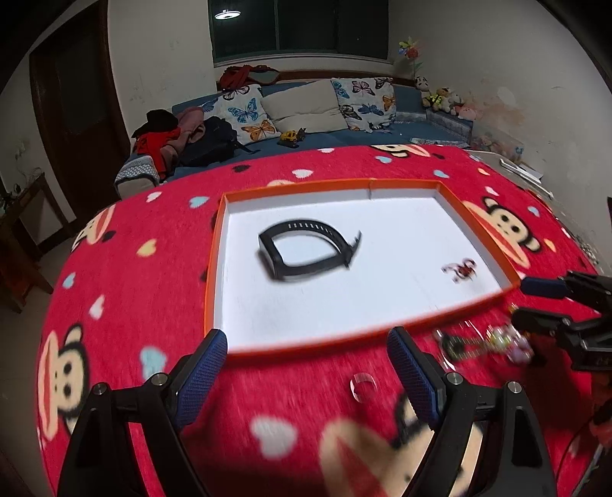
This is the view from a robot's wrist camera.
Which is at less depth: the small red charm at (461, 270) or point (483, 133)?
Answer:
The small red charm at (461, 270).
Which is at less depth: point (262, 89) or the red monkey-print blanket at (134, 268)?
Answer:
The red monkey-print blanket at (134, 268).
Which is at less depth: point (377, 375) or point (278, 281)?
Answer:
Point (377, 375).
Which is at less depth: point (344, 364) or point (370, 317)?
Answer:
Point (344, 364).
Can you tell if point (129, 356) is more than 7 cm away from the camera?
Answer:
Yes.
Next, the distance between the small red charm at (461, 270) and the red monkey-print blanket at (134, 268).
Answer:
Roughly 38.0 cm.
Kindly provide the distance between point (377, 375) and point (483, 133).
Answer:
Roughly 206.5 cm.
